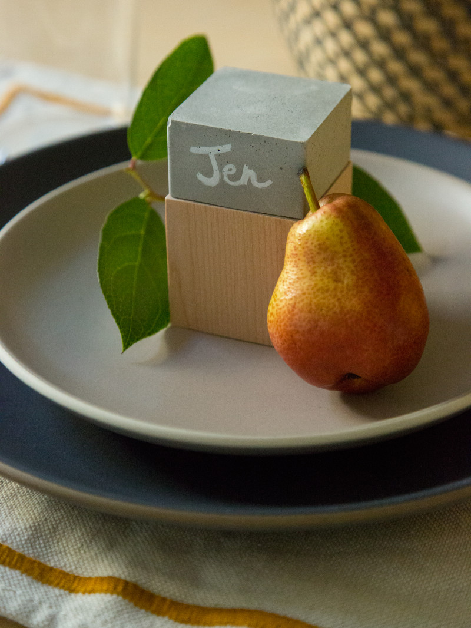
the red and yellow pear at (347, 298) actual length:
71 mm
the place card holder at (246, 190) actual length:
91 mm
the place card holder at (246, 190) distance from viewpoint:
394 mm
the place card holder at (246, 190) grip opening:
62 mm
